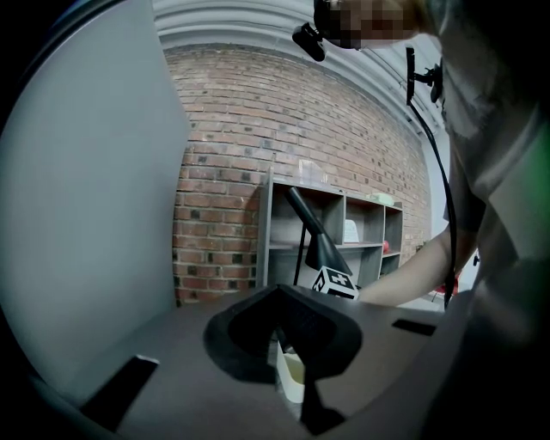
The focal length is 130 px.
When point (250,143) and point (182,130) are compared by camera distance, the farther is point (250,143).
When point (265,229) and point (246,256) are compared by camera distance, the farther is point (246,256).
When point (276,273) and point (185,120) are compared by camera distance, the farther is point (276,273).
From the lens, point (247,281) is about 53.6 cm away.
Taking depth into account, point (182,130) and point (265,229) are 47.0 cm apart.
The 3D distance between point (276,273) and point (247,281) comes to 13.4 cm.
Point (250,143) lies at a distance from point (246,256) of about 50.8 cm.
